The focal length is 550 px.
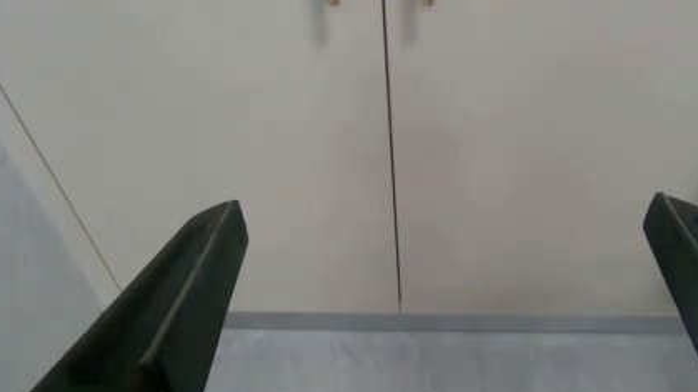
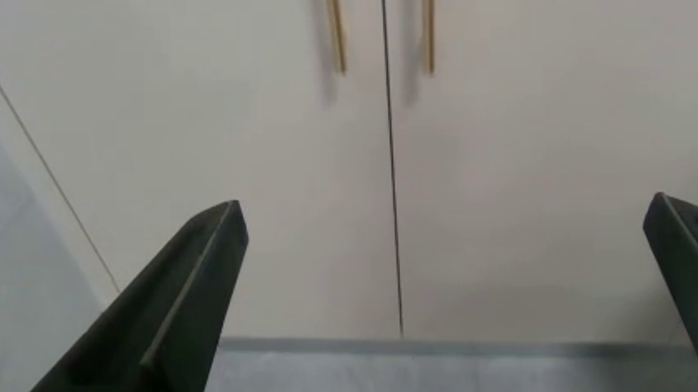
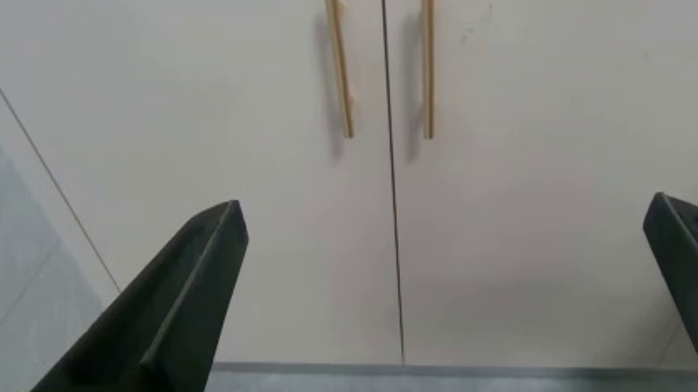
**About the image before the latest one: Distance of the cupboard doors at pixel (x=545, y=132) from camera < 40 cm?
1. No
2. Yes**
1.

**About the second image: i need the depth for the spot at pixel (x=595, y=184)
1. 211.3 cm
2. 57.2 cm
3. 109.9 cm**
2.

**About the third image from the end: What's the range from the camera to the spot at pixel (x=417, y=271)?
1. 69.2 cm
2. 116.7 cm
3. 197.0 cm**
1.

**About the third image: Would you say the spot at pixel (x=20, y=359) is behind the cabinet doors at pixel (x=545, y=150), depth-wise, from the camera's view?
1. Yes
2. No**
1.

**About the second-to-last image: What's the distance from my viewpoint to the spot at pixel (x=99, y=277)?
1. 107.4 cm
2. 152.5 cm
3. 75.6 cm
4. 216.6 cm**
3.

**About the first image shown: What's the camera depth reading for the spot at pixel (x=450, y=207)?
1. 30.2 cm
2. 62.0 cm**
2.

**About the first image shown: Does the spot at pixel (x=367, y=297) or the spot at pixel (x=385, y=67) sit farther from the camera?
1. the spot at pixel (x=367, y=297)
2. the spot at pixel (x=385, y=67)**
1.

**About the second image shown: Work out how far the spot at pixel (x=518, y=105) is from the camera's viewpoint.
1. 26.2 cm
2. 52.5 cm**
2.

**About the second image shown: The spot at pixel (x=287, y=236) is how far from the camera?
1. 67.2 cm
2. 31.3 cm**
1.

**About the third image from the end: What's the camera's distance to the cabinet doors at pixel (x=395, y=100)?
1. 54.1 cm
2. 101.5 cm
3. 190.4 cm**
1.

